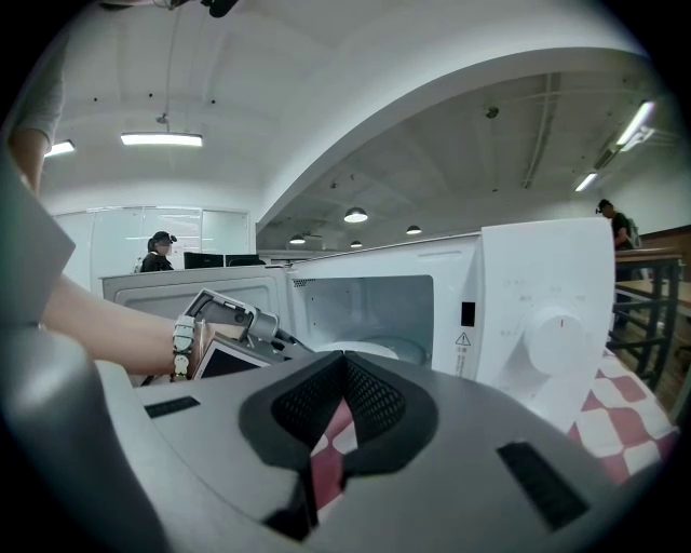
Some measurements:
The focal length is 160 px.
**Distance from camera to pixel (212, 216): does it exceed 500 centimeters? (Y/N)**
N

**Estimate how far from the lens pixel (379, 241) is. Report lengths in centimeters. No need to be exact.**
approximately 678 centimeters

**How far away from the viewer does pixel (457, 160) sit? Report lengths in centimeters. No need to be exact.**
approximately 288 centimeters

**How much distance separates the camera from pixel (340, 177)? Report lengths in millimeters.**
approximately 3486 millimeters

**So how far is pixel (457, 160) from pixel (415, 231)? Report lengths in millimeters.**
approximately 2535 millimeters

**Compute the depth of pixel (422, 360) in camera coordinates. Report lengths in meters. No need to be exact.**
approximately 0.28 meters

